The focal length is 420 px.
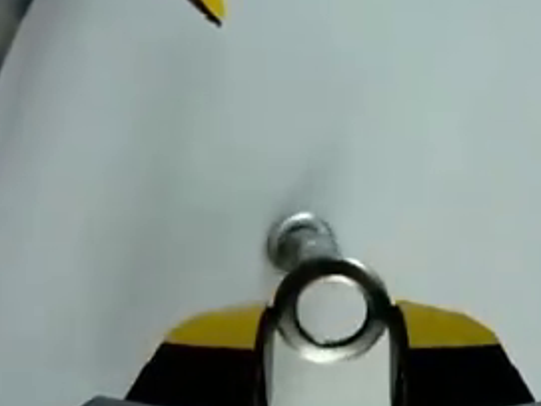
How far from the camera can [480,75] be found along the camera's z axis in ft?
0.777

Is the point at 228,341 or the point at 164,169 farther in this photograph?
the point at 164,169

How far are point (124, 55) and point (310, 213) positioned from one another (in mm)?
141

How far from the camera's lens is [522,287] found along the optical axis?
0.236 m

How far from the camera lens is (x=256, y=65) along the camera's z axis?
0.758ft

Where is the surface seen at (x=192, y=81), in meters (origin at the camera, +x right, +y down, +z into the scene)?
(-0.045, -0.067, 0.229)

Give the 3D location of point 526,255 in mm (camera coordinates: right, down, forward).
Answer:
(161, 40, 237)

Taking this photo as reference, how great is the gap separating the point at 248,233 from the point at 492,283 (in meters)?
0.151

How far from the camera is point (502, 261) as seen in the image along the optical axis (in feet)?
0.773

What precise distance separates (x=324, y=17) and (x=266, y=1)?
0.037 m

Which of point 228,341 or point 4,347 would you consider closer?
point 228,341

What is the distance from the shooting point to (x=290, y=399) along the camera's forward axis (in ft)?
0.751

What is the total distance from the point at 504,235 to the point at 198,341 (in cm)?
21.6

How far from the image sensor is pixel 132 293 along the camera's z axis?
227mm

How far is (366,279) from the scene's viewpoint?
130 mm

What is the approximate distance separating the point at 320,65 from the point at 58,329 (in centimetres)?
22.2

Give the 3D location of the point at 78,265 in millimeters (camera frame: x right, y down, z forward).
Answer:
(-110, 39, 225)

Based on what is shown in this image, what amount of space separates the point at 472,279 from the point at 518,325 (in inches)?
2.05

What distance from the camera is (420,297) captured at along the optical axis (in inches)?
9.16

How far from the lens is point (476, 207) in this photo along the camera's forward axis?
235 mm

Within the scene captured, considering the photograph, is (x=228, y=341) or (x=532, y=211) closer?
(x=228, y=341)
